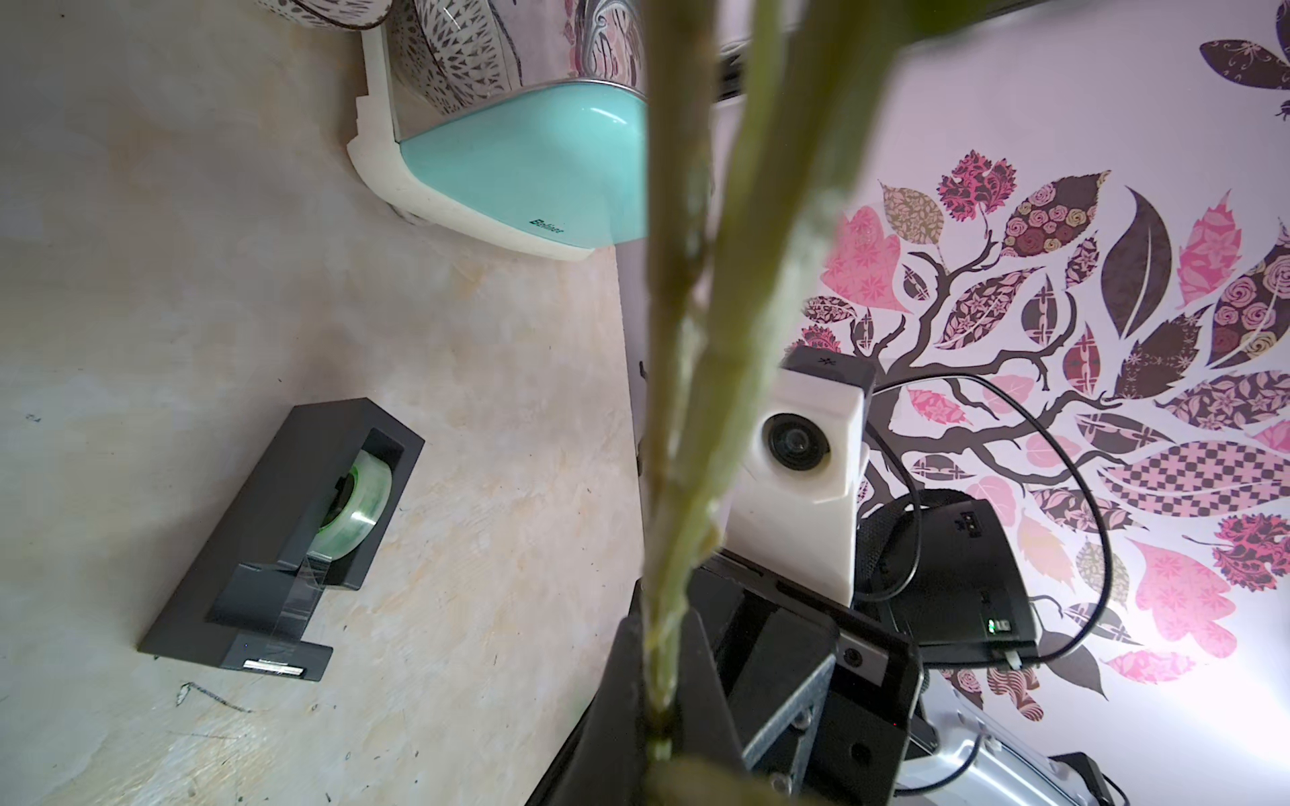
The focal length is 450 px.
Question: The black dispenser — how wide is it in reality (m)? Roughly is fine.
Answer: It measures about 0.07 m.

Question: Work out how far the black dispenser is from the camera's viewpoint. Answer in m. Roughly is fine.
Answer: Depth: 0.19 m.

